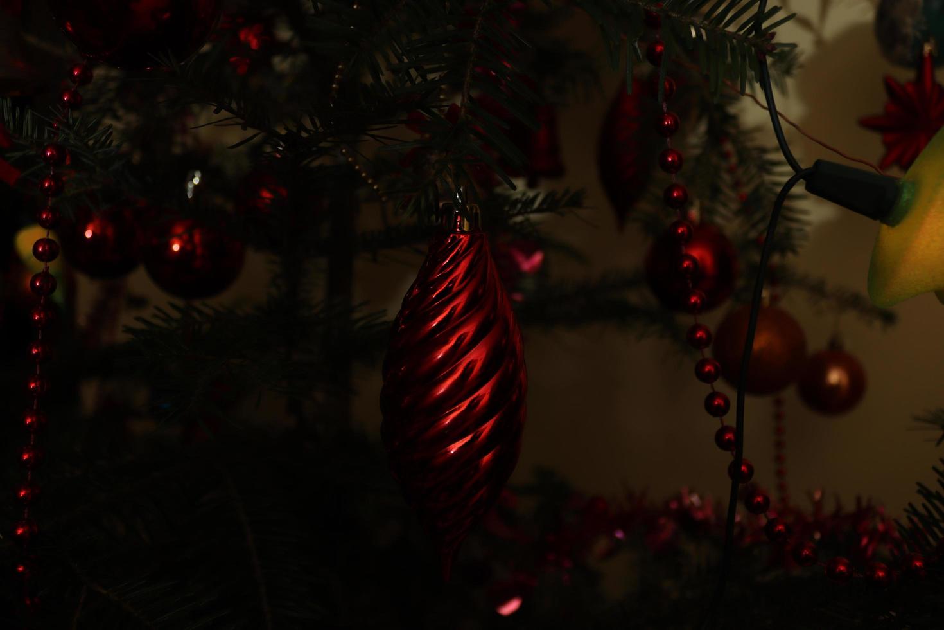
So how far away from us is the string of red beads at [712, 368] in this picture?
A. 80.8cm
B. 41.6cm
B.

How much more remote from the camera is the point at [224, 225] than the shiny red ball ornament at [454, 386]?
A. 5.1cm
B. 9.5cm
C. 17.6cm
C.

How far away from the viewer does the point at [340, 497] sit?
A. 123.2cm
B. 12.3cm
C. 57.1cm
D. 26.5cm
C.

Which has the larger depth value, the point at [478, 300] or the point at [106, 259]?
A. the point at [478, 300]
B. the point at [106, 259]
B.

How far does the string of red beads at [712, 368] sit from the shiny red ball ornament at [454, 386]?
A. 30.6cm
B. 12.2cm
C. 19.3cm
B.

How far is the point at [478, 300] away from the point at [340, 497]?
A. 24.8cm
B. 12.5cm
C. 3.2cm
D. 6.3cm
A.

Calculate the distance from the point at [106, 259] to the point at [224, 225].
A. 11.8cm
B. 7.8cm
B.

